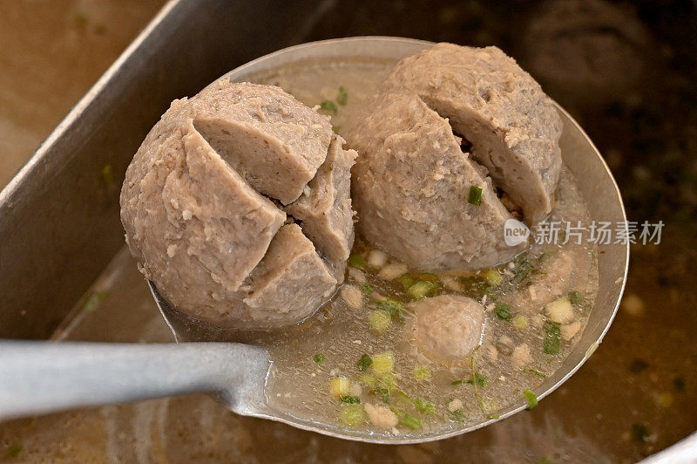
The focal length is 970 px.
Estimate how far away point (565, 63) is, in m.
0.42
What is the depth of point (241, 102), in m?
0.26
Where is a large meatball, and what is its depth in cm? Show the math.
Location: (240, 207)
Edges: (215, 83), (266, 327)
Apparent span = sqrt((266 - 215)**2 + (327 - 83)**2) = 249 px
Physical span ~ 6.8 cm
Distance = focal length * physical span / apparent span = 970 * 6.8 / 249 = 26.5 cm
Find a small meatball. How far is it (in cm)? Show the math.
Location: (448, 326)
Edges: (416, 324), (483, 329)
Apparent span = sqrt((483 - 416)**2 + (329 - 324)**2) = 67 px
Physical span ~ 2.0 cm
Distance = focal length * physical span / apparent span = 970 * 2.0 / 67 = 29.0 cm
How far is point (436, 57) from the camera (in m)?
0.29
